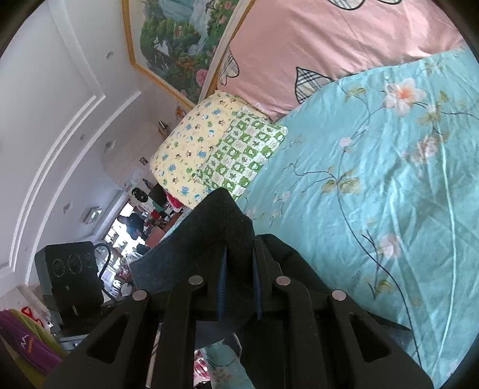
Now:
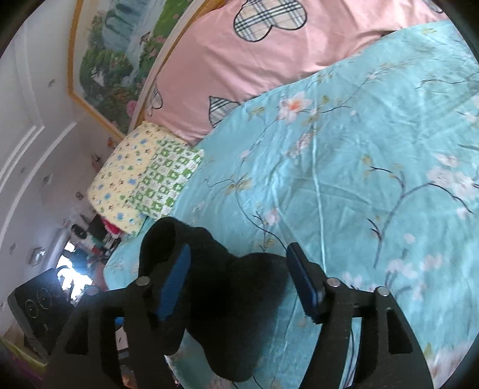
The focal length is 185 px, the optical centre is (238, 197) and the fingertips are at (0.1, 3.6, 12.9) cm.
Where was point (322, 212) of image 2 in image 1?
[456, 266]
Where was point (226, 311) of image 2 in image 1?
out of view
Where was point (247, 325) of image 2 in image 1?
out of view
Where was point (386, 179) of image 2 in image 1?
out of view
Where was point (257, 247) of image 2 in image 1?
[364, 285]
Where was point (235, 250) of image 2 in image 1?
[331, 276]
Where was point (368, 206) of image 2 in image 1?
out of view
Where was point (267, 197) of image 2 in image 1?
[382, 214]
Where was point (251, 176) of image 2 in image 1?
[358, 176]
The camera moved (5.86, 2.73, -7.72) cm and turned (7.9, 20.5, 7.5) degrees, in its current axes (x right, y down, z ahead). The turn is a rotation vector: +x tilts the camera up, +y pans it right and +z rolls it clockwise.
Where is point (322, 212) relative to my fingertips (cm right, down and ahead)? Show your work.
Same point in image 1: (456, 266)
Lens distortion: too large to triangulate
Estimated depth ≈ 17.7 cm
Right of the camera ≈ 8.7 cm
Down from the camera ≈ 1.6 cm
Offset = (right, down, depth) - fingertips = (8.7, 1.6, 17.7) - (0.1, 3.6, 12.9) = (8.6, -2.0, 4.8) cm
Between the fingers? no
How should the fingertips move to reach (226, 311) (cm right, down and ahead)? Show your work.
Same point in image 1: out of view, so can't triangulate
Estimated depth ≈ 12.7 cm
Right of the camera ≈ -1.0 cm
Down from the camera ≈ 9.1 cm
Offset = (right, down, depth) - fingertips = (-1.0, 9.1, 12.7) - (0.1, 3.6, 12.9) = (-1.1, 5.5, -0.2) cm
Between the fingers? no
